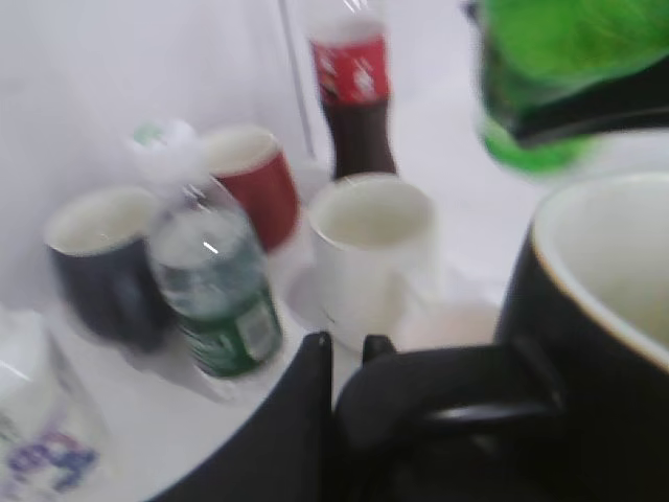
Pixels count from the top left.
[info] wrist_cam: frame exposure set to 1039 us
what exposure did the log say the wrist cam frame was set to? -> the exposure was set to 1039 us.
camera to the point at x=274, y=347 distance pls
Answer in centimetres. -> Approx. 31.9 cm.
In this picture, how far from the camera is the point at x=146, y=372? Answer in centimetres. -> Approx. 35.7 cm.
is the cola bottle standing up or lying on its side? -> the cola bottle is standing upright.
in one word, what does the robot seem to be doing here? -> grasping
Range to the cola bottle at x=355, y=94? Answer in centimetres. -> Approx. 39.6 cm.
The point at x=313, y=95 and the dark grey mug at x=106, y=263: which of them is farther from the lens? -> The point at x=313, y=95.
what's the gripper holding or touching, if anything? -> seemingly a dark mug with a white inside
